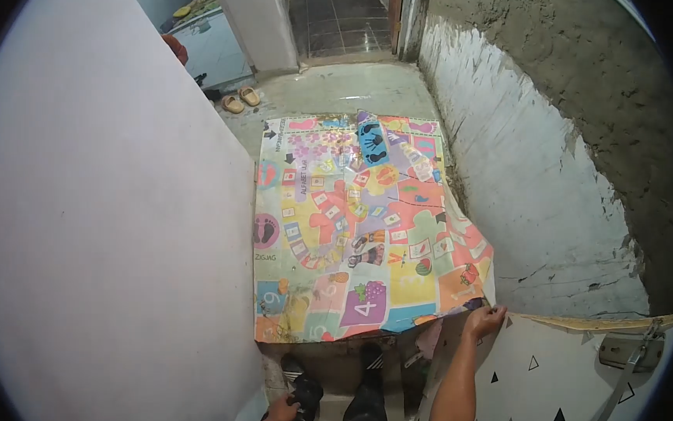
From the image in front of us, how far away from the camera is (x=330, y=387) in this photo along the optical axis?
3.388 ft

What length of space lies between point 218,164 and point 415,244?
96.4 centimetres

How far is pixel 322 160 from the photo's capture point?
146.3cm

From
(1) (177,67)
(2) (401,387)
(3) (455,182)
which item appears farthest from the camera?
(3) (455,182)

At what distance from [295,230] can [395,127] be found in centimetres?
92.1

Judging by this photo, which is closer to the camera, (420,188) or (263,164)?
(420,188)

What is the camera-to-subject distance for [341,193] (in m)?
1.382

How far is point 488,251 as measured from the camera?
0.740 meters

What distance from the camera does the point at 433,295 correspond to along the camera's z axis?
791mm

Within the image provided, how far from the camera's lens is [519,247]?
0.786 m

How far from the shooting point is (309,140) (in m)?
1.514

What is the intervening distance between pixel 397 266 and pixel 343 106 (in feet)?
3.977

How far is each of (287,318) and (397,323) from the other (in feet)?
1.831

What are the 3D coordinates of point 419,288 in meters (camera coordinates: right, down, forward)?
(0.317, 0.294, 0.838)

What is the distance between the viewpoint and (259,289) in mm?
1231

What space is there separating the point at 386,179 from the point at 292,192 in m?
0.558

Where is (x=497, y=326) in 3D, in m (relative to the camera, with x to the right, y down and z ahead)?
(0.423, 0.298, 0.467)

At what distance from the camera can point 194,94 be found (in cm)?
78.1

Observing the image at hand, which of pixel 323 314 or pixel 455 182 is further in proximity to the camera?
pixel 455 182

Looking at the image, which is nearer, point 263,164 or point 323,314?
point 323,314

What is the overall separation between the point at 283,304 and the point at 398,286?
0.607 metres

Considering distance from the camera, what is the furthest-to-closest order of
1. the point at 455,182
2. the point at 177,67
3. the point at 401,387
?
1. the point at 455,182
2. the point at 401,387
3. the point at 177,67

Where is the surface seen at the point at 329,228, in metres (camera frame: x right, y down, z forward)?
(-0.036, 0.097, 1.286)
